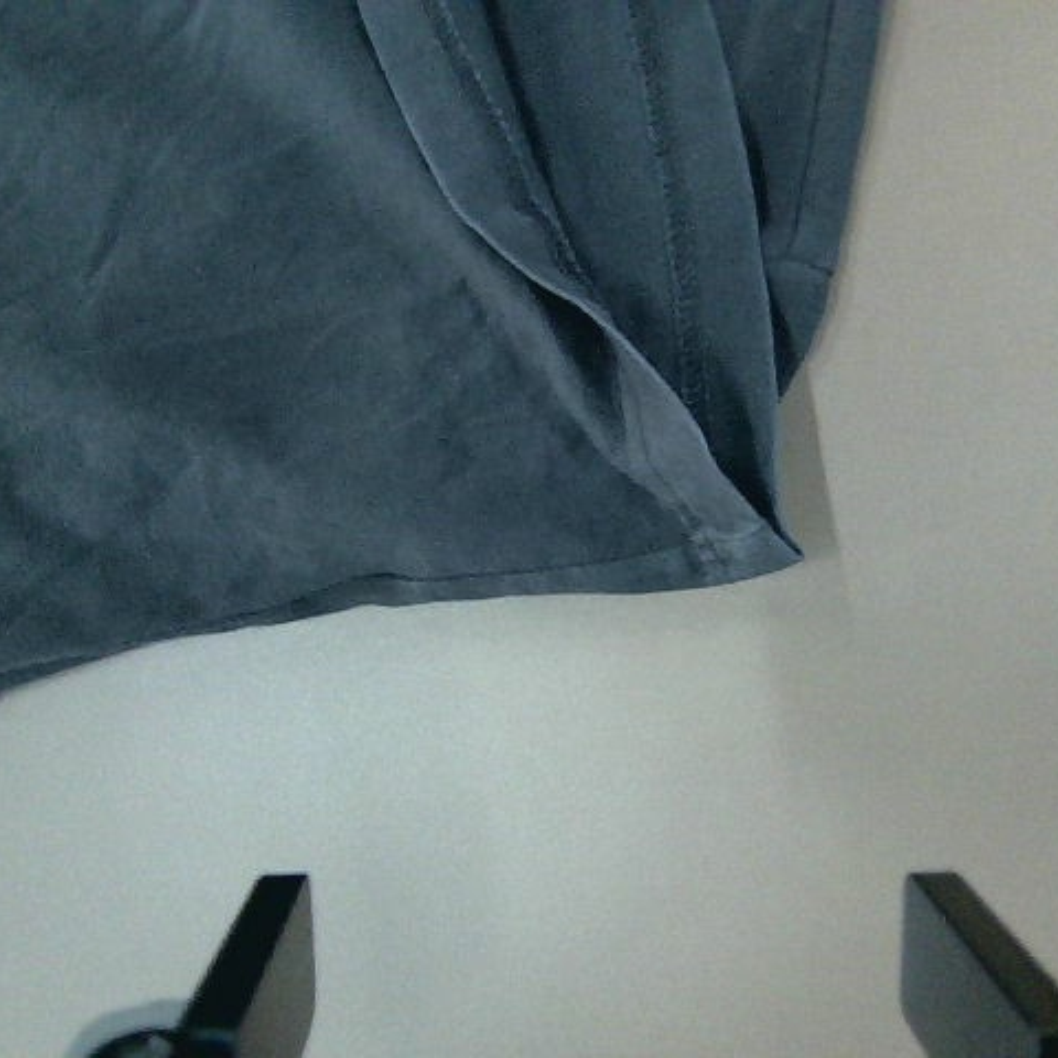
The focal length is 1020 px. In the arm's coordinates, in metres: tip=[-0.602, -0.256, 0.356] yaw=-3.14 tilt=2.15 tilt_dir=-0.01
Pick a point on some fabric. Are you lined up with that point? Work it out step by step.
Fabric: at (256, 329)
Where the gripper would land if lowered straight down: (604, 905)
Gap right in the image ≈ -0.160 m
Gap up in the image ≈ -0.103 m (as if seen from straight overhead; perspective puts the point's pixel above the landing spot)
Image right, in the arm's axes = (cos(yaw), sin(yaw)) = (cos(-3.14), sin(-3.14)) = (-1.000, -0.002)
Image up, in the arm's axes = (-sin(yaw), cos(yaw)) = (0.002, -1.000)
Move = gap right × image right + gap up × image up = -0.160 × (-1.000, -0.002) + (-0.103) × (0.002, -1.000) = (0.160, 0.103) m
Goal = tip + move = (-0.602, -0.256) + (0.160, 0.103) = (-0.442, -0.153) m
Length of the move = √(0.160² + 0.103²) = 0.190 m
Lined up (within 0.02 m)? 0.190 ≥ 0.02, so no
